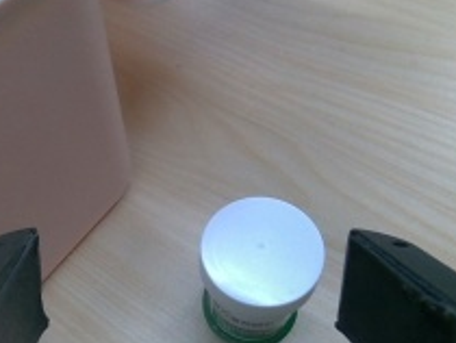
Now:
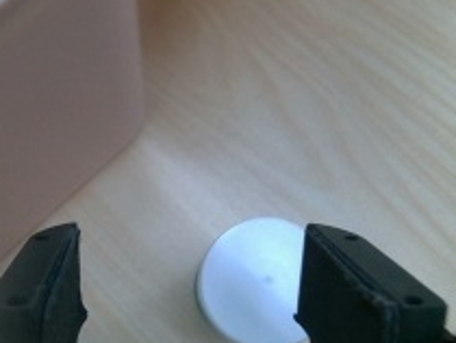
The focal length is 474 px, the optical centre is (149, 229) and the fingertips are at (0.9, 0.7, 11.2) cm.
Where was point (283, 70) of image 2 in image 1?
[245, 122]
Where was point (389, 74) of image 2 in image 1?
[340, 113]
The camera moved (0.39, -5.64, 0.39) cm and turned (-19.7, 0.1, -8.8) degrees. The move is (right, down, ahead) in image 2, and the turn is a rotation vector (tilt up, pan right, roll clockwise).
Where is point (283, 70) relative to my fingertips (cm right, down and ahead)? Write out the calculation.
In image 1: (245, 122)
Lens distortion: small
With the camera's turn undone = (245, 122) rotated by (19.7, -0.1, 8.8) degrees = (290, -51)
Shift in y = -51 - 70 = -121 px
Pixels from centre = -51 - 229 = -280 px
Depth = (focal length * move down - pixels from centre * move ahead) / shift = (474 * (-5.64) - (-280) * 0.39) / (-121) = (-2673.36 - (-109.2)) / (-121) = -2564.16 / (-121) = 21.2 cm
Right of the camera = (x - centre x) * depth / focal length = (283 - 149) * 21.2 / 474 = 6.0 cm
Down from the camera = (y - centre y) * depth / focal length = (70 - 229) * 21.2 / 474 = -7.1 cm
Offset = (right, down, depth) - fingertips = (6.0, -7.1, 21.2) - (0.9, 0.7, 11.2) = (5.1, -7.8, 10.0) cm
Between the fingers? no
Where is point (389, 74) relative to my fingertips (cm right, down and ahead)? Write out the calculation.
In image 1: (340, 113)
Lens distortion: small
With the camera's turn undone = (340, 113) rotated by (19.7, -0.1, 8.8) degrees = (399, -45)
Shift in y = -45 - 74 = -119 px
Pixels from centre = -45 - 229 = -274 px
Depth = (focal length * move down - pixels from centre * move ahead) / shift = (474 * (-5.64) - (-274) * 0.39) / (-119) = (-2673.36 - (-106.86)) / (-119) = -2566.5 / (-119) = 21.6 cm
Right of the camera = (x - centre x) * depth / focal length = (389 - 149) * 21.6 / 474 = 10.9 cm
Down from the camera = (y - centre y) * depth / focal length = (74 - 229) * 21.6 / 474 = -7.1 cm
Offset = (right, down, depth) - fingertips = (10.9, -7.1, 21.6) - (0.9, 0.7, 11.2) = (10.0, -7.8, 10.4) cm
Between the fingers? no
